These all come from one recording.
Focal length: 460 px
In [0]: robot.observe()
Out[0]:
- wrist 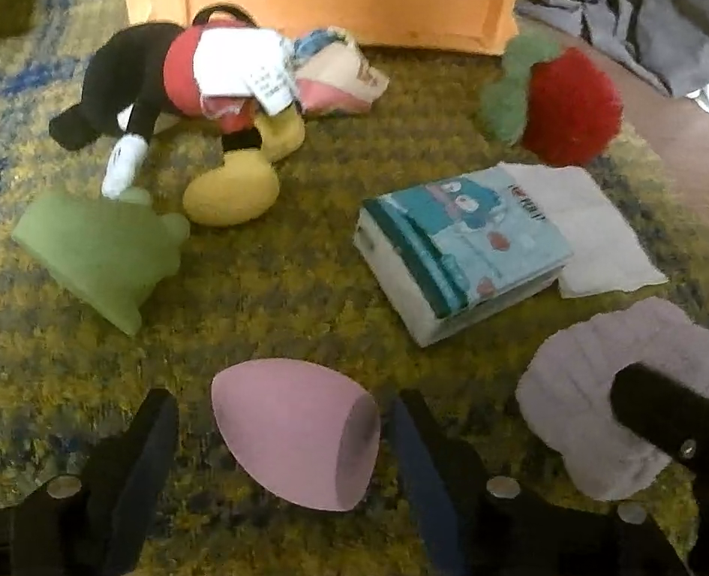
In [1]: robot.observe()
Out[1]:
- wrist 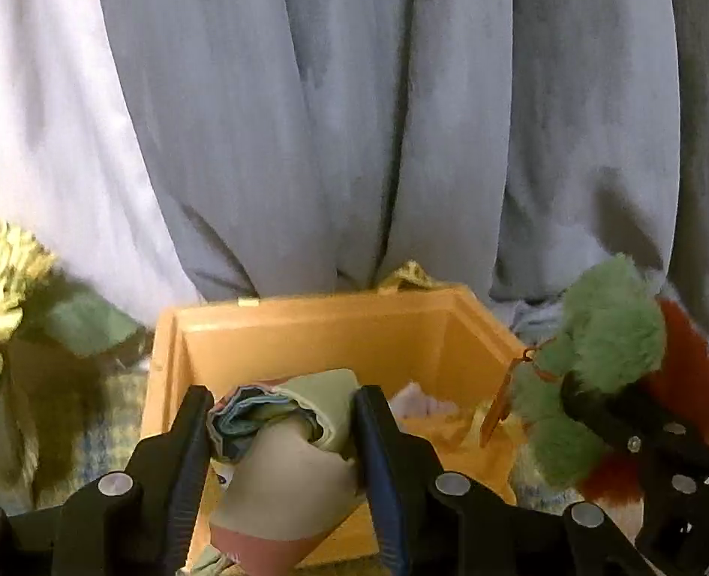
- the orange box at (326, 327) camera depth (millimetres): 427
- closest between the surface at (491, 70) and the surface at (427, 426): surface at (427, 426)
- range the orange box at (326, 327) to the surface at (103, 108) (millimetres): 292
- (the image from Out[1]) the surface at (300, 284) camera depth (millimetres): 419
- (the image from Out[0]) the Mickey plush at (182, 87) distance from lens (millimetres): 150
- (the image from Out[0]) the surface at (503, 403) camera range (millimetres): 153
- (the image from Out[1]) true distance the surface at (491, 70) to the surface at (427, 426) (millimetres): 284
